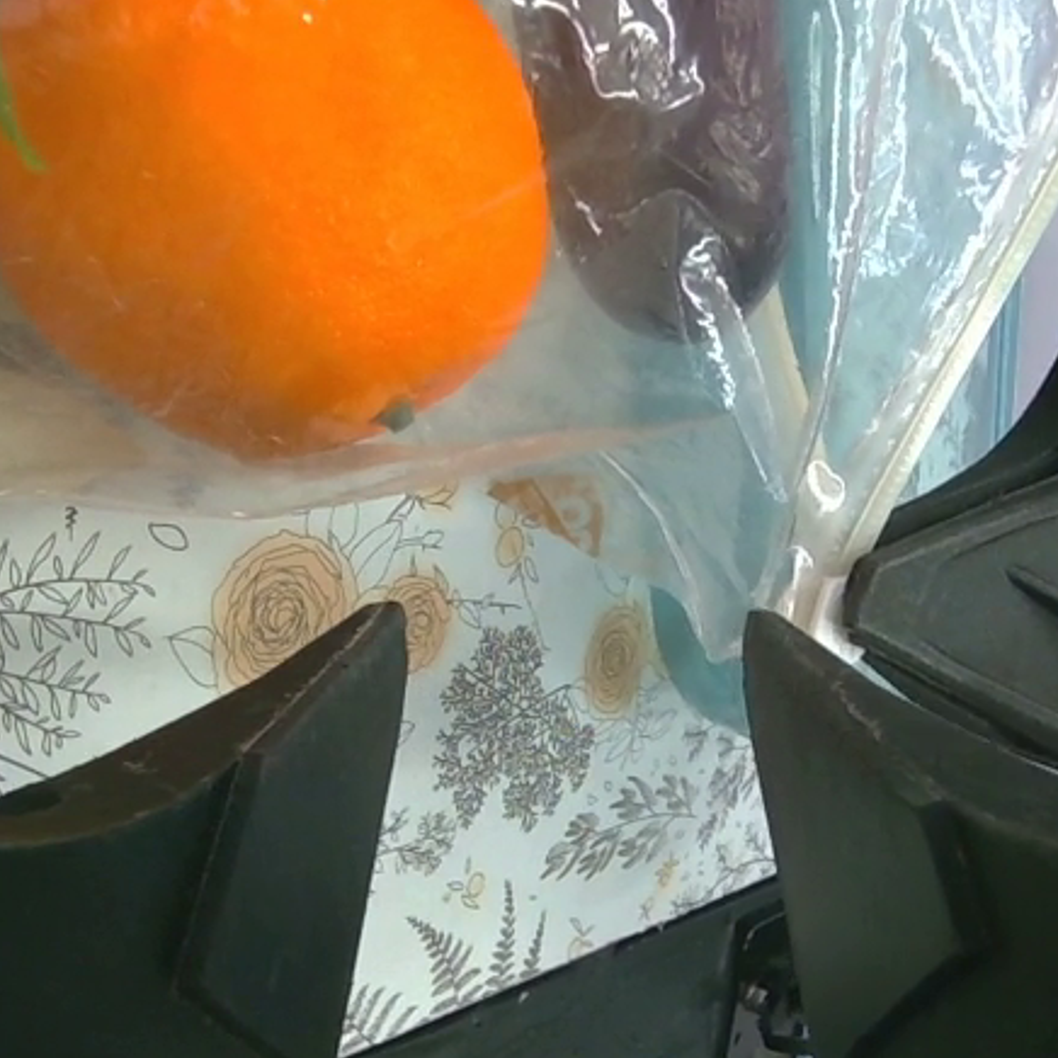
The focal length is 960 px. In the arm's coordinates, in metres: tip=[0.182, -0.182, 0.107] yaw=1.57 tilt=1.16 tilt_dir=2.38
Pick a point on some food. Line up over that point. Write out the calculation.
Food: pixel (277, 224)
Spot straight below the gripper: (205, 567)
Error right in the image: about -0.045 m (as if seen from straight overhead; perspective puts the point's pixel right of the landing spot)
Error up in the image: about 0.057 m
Image right, in the arm's axes = (cos(yaw), sin(yaw)) = (cos(1.57), sin(1.57)) = (0.001, 1.000)
Image up, in the arm's axes = (-sin(yaw), cos(yaw)) = (-1.000, 0.001)
Move = error right * image right + error up * image up = -0.045 * (0.001, 1.000) + 0.057 * (-1.000, 0.001) = (-0.057, -0.045) m
Target = tip + move = (0.182, -0.182) + (-0.057, -0.045) = (0.125, -0.227) m
Length of the move = sqrt((-0.057)^2 + (-0.045)^2) = 0.073 m
Lined up already (within 0.02 m)? 0.073 >= 0.02, so no
